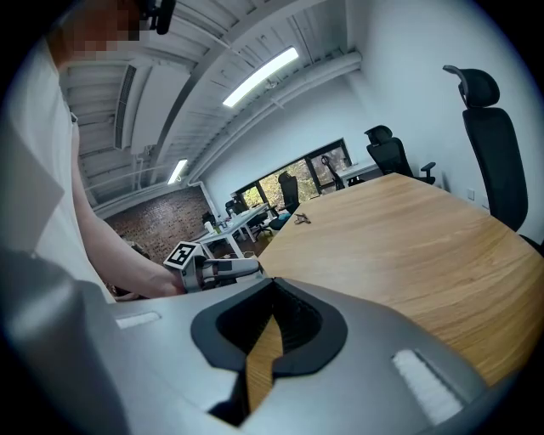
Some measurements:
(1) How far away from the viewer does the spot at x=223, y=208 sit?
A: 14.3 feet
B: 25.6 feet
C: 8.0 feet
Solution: A
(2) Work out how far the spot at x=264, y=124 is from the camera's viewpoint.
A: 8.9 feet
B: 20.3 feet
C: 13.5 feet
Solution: A
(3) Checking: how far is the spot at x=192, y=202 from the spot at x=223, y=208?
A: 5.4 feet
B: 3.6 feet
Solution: B
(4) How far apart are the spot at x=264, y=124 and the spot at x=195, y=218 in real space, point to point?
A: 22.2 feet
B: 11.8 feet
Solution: B
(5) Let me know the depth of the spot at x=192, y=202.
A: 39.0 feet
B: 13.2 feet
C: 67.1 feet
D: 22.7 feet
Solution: B
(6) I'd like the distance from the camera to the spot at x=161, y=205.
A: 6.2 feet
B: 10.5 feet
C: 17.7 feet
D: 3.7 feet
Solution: B
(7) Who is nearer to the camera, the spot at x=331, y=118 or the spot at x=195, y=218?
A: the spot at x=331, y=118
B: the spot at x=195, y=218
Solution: A
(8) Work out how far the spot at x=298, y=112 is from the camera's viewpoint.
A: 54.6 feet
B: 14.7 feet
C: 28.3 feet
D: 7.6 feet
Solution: D
